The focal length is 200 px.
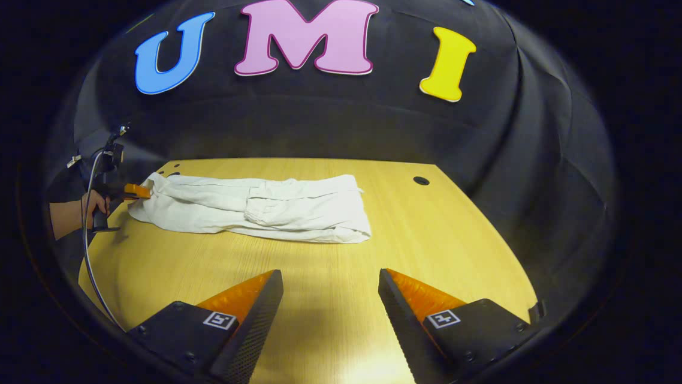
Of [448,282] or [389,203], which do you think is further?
[389,203]

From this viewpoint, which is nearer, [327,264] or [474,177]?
[327,264]

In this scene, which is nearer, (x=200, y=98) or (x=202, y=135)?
(x=200, y=98)

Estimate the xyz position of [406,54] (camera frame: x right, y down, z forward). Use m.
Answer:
(0.192, -0.433, 0.380)

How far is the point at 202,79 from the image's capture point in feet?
1.15

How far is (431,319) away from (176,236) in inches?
18.26

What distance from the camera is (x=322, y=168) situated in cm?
59.3

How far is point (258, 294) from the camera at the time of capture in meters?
0.10

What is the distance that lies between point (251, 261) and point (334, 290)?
153 millimetres

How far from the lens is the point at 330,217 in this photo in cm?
37.9

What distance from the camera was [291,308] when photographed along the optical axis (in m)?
0.23

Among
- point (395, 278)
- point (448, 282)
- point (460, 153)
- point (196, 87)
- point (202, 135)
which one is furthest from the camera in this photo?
point (460, 153)

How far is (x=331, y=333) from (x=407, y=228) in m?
0.29

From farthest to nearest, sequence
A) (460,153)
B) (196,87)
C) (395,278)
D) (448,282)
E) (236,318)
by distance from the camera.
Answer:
(460,153)
(196,87)
(448,282)
(395,278)
(236,318)

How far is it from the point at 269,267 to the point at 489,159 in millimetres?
882

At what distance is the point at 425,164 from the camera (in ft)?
2.27

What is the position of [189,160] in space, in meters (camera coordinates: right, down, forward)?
(-0.583, -0.139, 0.560)

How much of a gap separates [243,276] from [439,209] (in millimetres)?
494

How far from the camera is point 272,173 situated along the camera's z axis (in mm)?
545

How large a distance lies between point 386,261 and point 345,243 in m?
0.09

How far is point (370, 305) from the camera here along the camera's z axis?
0.25 meters

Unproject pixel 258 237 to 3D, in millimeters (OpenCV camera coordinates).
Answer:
(-161, 101, 342)

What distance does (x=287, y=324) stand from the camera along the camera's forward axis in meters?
0.20
